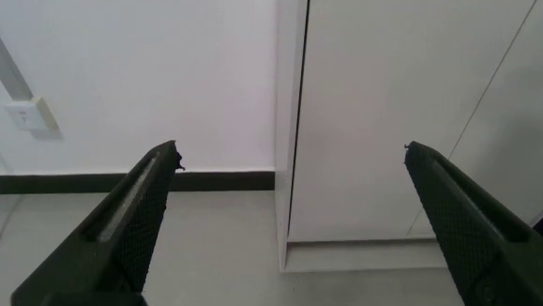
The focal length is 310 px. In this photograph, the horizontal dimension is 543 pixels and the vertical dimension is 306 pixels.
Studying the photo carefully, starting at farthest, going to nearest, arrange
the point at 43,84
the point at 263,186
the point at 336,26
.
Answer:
1. the point at 263,186
2. the point at 43,84
3. the point at 336,26

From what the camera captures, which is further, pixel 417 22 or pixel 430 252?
pixel 430 252

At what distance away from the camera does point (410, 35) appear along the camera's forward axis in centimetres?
30.8

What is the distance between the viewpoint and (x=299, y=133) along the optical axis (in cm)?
37.4

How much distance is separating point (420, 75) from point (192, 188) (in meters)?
0.55

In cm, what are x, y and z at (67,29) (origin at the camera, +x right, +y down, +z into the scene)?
(-34.3, -20.8, 51.1)

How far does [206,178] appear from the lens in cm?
70.8

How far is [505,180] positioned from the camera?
45.2 centimetres

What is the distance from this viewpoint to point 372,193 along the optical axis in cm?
45.8

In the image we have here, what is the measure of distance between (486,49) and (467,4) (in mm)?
58

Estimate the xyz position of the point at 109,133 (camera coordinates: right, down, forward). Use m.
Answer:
(-0.339, -0.040, 0.631)

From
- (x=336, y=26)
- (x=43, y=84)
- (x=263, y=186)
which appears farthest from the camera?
(x=263, y=186)

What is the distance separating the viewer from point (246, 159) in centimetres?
68.9

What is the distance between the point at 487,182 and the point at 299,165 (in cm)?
29.0

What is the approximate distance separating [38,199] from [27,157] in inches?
4.58

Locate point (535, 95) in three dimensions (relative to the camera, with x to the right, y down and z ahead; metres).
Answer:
(0.312, -0.068, 0.361)

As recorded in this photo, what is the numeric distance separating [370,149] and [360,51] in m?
0.14

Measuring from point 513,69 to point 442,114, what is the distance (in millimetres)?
83

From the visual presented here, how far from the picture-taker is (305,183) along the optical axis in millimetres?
433

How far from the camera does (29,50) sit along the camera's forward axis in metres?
0.53

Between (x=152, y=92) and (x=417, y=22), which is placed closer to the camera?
(x=417, y=22)

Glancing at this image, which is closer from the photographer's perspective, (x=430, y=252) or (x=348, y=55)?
(x=348, y=55)

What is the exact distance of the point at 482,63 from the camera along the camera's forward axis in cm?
33.2
